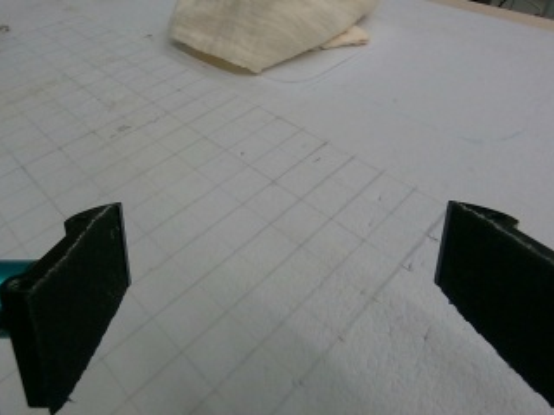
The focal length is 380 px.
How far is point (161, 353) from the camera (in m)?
0.14
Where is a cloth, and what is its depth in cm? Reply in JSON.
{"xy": [265, 28], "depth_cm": 27.8}
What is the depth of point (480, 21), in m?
0.35
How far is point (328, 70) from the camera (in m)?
0.29
